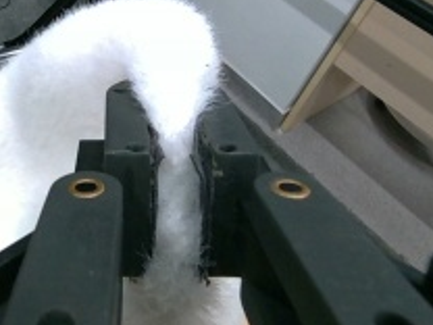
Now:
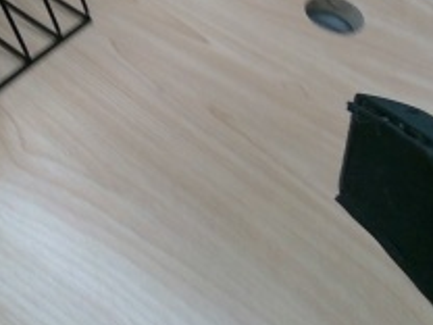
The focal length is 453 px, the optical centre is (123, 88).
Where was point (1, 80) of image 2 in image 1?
out of view
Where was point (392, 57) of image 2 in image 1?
out of view
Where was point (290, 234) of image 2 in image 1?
out of view
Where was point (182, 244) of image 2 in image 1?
out of view
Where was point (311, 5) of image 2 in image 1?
out of view
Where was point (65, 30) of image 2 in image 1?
out of view
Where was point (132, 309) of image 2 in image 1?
out of view
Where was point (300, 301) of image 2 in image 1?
out of view
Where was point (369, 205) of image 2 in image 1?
on the gripper
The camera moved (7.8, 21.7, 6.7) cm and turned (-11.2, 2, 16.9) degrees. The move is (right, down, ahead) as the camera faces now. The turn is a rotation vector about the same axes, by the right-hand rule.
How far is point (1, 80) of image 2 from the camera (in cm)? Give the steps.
Match in image 1: out of view, so can't triangulate
Depth by eye ≈ 31.7 cm
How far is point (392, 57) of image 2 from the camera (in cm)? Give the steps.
Match in image 1: out of view, so can't triangulate
Depth by eye ≈ 34.9 cm
